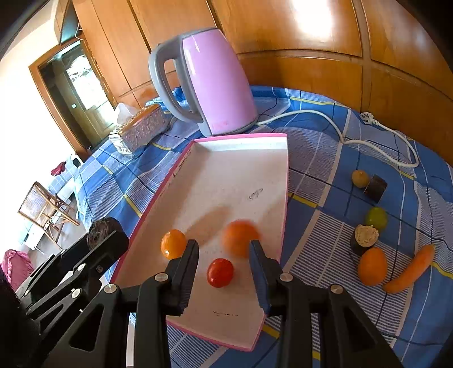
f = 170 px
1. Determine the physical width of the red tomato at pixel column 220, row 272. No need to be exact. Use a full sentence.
The width across the red tomato at pixel column 220, row 272 works out to 1 inch.
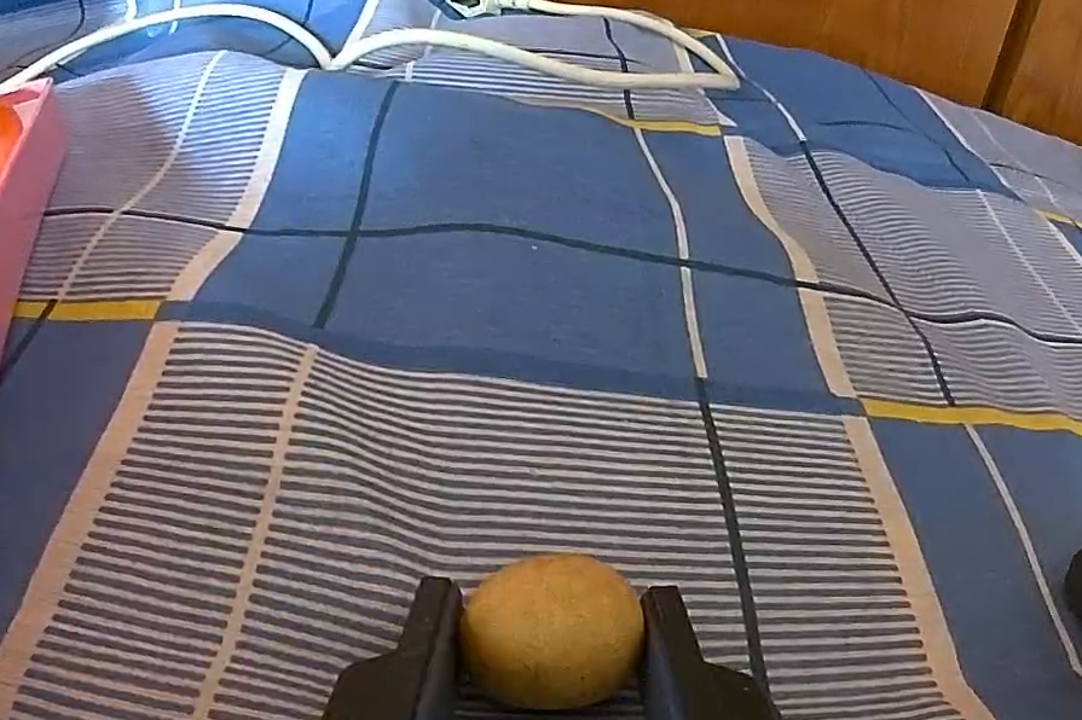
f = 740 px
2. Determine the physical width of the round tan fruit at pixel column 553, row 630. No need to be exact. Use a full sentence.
The width across the round tan fruit at pixel column 553, row 630 works out to 1 inch.
